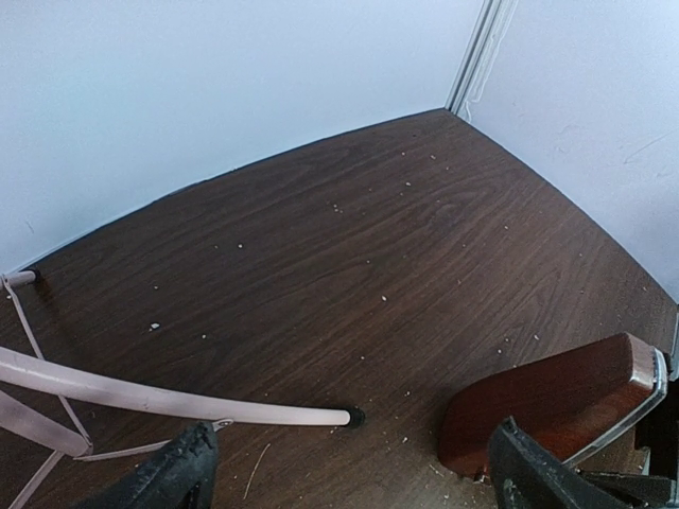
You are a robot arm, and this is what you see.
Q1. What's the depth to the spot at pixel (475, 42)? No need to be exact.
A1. 66 centimeters

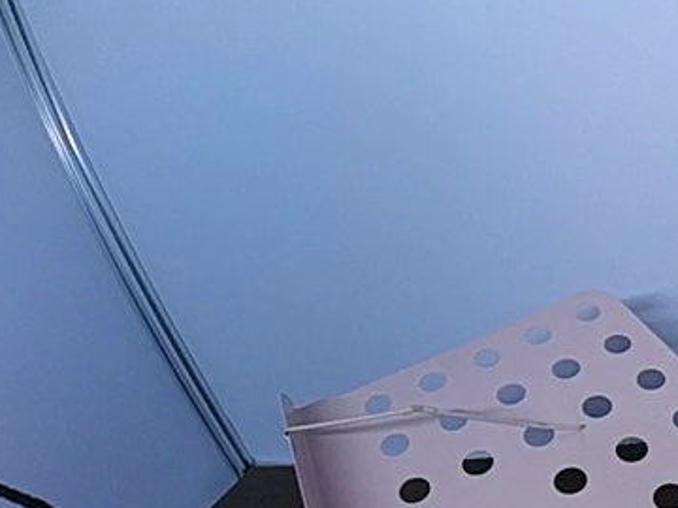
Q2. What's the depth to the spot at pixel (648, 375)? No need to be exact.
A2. 38 centimeters

